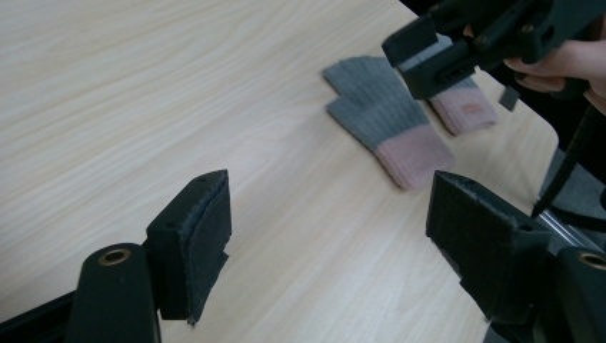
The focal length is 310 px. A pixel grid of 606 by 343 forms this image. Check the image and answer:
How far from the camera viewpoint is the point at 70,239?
200 millimetres

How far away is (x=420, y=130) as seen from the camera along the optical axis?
1.034 feet

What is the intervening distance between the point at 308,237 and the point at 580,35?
23.2 cm

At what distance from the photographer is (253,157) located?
10.42 inches

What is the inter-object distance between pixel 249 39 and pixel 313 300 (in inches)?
10.34

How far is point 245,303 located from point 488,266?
0.17 m

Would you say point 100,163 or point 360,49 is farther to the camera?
point 360,49

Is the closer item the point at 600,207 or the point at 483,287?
the point at 483,287

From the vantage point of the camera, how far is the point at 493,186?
0.33 m

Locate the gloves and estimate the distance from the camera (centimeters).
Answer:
(386, 119), 31.3 centimeters

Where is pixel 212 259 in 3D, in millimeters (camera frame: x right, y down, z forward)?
(-25, 24, 86)

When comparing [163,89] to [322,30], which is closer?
[163,89]

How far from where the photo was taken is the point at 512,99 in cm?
41.2

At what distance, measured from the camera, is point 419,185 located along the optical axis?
28.1 centimetres

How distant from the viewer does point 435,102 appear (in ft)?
1.15

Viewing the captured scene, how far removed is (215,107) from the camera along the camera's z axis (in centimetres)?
27.6

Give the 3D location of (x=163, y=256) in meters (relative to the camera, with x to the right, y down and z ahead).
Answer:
(-0.031, 0.019, 0.069)

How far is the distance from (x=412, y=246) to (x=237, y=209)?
0.15 m
